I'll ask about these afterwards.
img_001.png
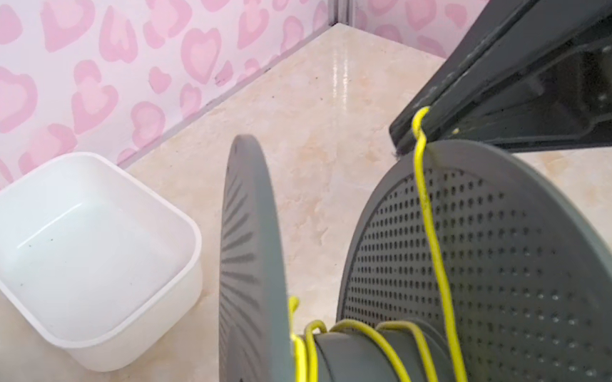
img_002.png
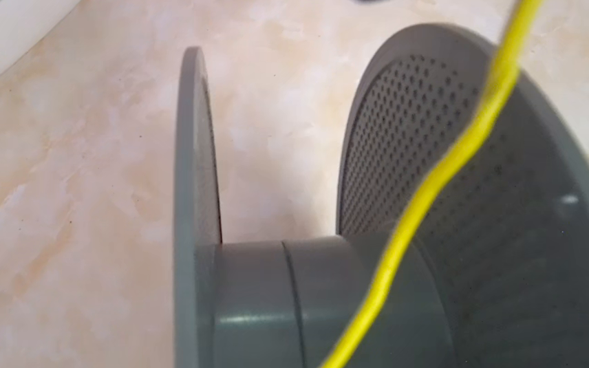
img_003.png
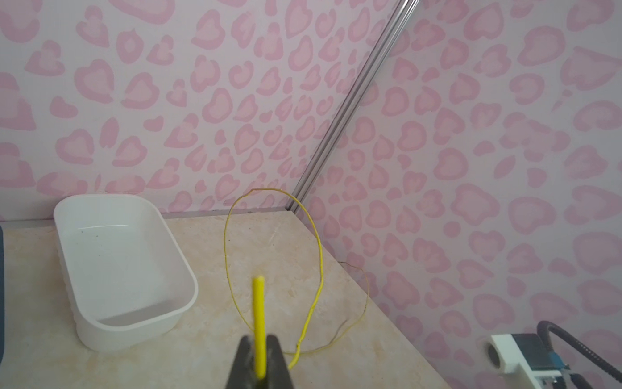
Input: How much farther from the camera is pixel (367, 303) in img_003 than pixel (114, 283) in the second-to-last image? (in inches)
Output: 20.9
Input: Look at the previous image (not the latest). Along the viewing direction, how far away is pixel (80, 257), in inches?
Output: 10.1
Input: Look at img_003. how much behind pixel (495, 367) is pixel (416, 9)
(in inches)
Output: 17.9
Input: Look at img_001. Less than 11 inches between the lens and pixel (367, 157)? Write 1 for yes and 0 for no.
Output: 0
